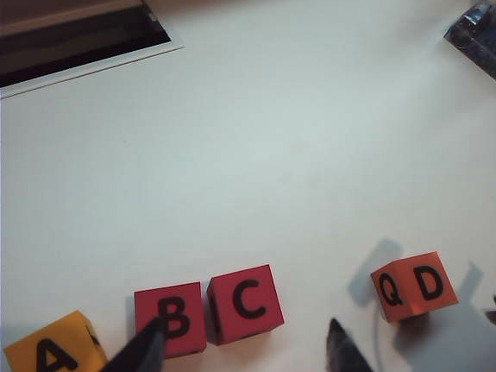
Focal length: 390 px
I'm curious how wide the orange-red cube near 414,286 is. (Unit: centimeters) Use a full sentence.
In reality, the orange-red cube near 414,286 is 7.1 centimeters wide.
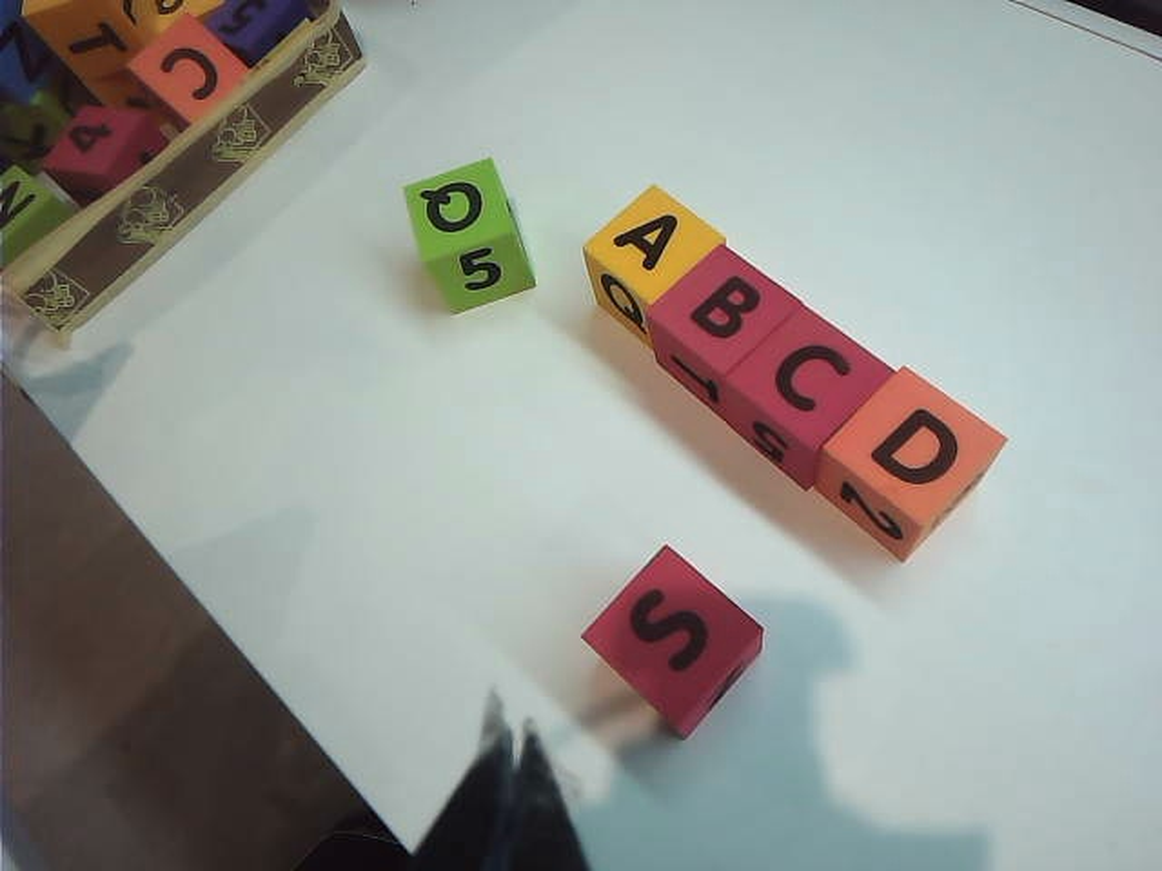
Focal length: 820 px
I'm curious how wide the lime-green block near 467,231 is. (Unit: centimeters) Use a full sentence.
In reality, the lime-green block near 467,231 is 5.1 centimeters wide.
